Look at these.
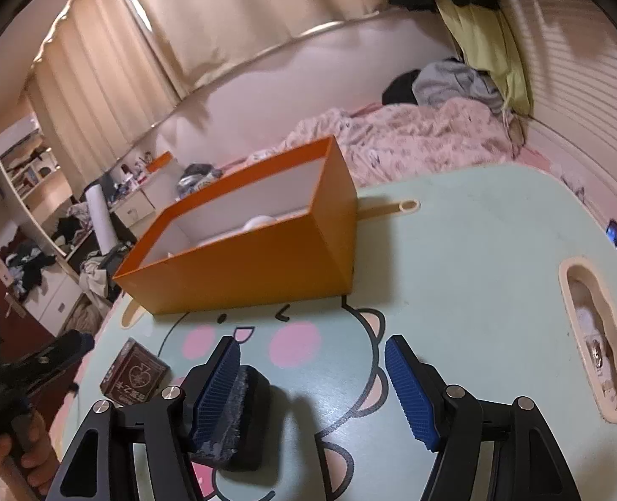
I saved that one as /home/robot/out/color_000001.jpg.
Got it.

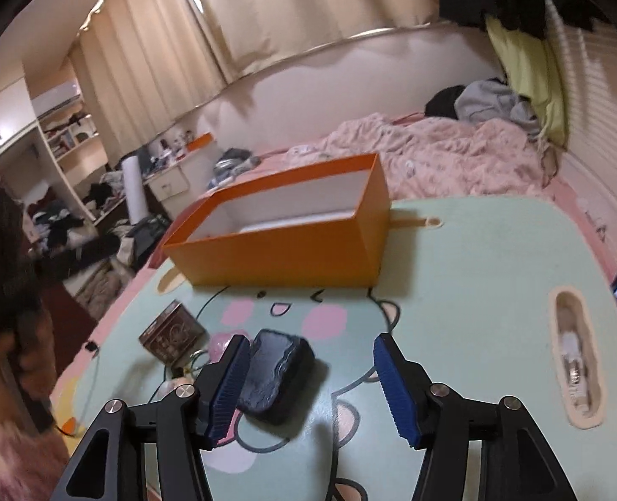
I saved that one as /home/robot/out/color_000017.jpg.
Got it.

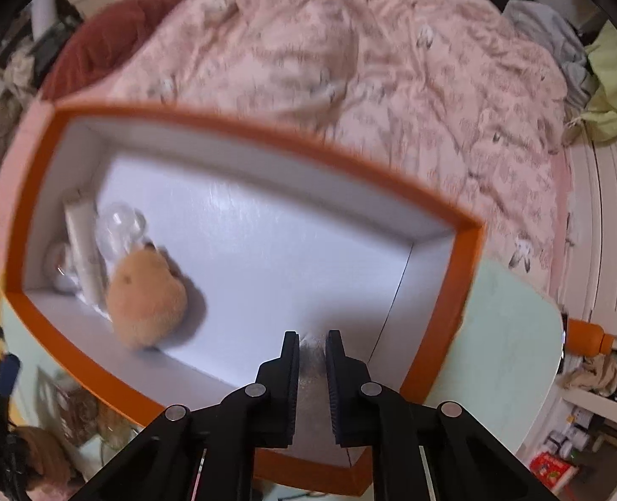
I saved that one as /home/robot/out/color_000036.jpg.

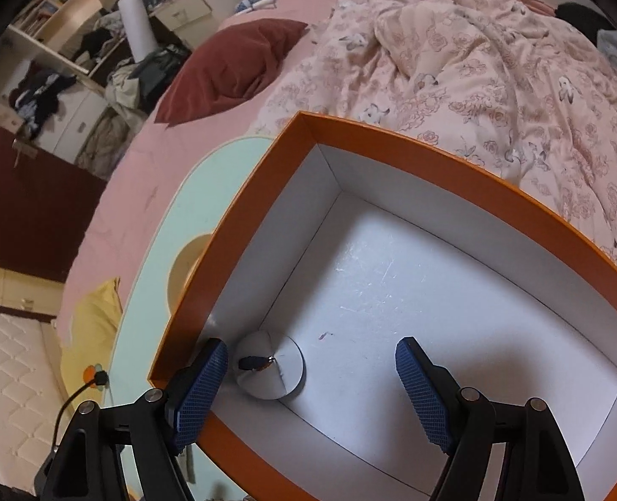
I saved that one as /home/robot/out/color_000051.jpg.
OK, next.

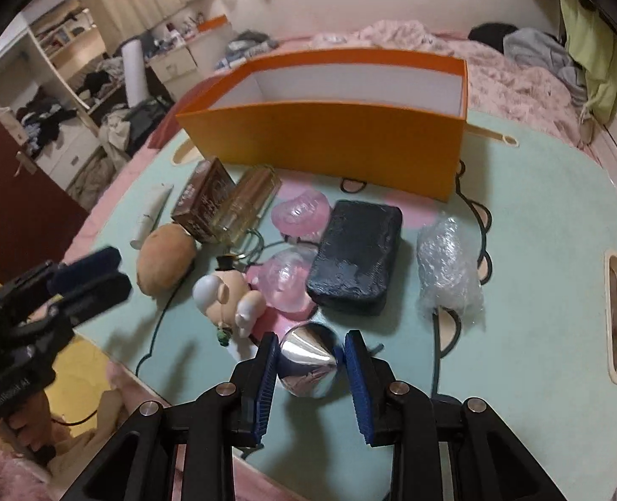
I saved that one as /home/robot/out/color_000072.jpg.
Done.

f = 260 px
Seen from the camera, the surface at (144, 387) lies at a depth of 140 millimeters.
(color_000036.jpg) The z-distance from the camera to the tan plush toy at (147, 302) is 112 millimeters.
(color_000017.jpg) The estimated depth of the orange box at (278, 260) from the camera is 216 millimeters.
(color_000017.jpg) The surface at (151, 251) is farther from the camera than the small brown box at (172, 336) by 1478 millimeters.
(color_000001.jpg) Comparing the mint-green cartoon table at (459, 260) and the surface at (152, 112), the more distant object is the surface at (152, 112).
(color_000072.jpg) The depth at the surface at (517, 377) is 91 millimeters.
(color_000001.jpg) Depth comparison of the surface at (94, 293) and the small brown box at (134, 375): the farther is the surface at (94, 293).
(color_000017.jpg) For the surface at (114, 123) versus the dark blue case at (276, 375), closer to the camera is the dark blue case at (276, 375).
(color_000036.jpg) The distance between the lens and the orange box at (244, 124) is 89 millimeters.
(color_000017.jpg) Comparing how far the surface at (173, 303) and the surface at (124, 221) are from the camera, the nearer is the surface at (173, 303).
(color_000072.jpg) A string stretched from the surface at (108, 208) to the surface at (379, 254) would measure 1061 millimeters.
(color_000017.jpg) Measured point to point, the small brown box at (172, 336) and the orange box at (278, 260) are 121 millimeters apart.
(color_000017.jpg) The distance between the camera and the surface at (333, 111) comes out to 1353 millimeters.
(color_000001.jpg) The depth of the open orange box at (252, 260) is 158 millimeters.
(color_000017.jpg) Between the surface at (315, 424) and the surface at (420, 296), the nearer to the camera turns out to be the surface at (315, 424).
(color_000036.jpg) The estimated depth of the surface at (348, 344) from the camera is 141 millimeters.
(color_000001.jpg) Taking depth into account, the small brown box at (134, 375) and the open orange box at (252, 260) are 139 millimeters apart.
